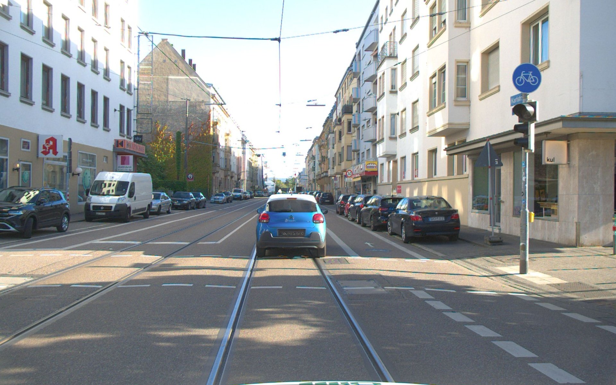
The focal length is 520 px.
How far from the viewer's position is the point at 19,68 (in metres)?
23.2

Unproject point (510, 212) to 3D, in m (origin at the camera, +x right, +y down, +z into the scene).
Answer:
(6.99, 0.78, 18.31)

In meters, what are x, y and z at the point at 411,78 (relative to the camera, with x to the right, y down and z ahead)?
(6.30, -6.77, 33.01)

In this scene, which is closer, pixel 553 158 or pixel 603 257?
pixel 603 257

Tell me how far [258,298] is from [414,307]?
226 centimetres

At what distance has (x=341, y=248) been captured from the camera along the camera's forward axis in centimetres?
1448

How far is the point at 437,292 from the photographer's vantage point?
322 inches

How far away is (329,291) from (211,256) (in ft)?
15.9

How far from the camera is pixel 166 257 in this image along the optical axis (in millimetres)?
12263

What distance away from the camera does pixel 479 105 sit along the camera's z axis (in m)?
21.5

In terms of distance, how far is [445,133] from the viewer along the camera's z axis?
81.3 feet

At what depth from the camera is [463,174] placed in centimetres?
2329

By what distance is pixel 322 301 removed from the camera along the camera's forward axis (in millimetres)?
7440

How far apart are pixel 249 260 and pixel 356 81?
52.3 metres

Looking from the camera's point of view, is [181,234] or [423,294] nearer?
[423,294]

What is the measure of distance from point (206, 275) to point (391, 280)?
337cm

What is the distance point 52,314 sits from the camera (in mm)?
6568

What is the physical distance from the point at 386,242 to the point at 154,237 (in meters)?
7.76

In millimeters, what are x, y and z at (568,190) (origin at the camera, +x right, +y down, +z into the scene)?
(7190, 22, 14549)

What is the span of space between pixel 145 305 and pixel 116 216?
19.7m

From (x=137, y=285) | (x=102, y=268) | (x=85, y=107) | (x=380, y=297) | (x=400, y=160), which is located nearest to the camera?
(x=380, y=297)

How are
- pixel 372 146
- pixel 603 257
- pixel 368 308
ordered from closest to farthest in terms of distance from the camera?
pixel 368 308 → pixel 603 257 → pixel 372 146

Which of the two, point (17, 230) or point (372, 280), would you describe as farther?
point (17, 230)
